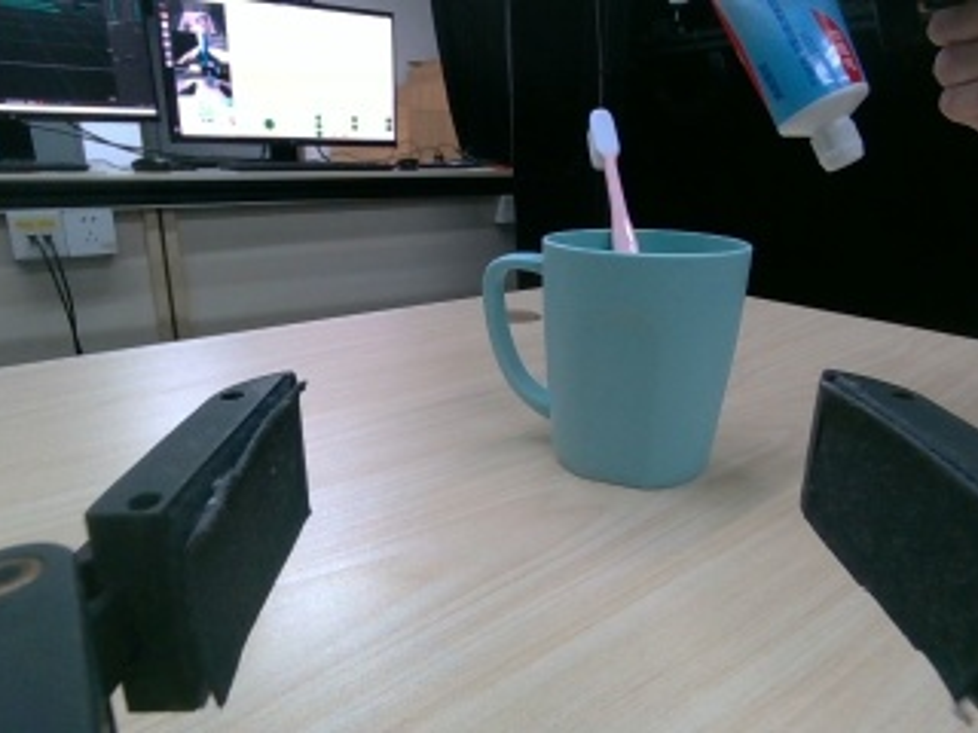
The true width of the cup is 108 millimeters.
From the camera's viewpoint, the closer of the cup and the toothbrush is the cup.
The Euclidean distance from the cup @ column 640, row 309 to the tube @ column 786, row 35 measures 139 millimeters.
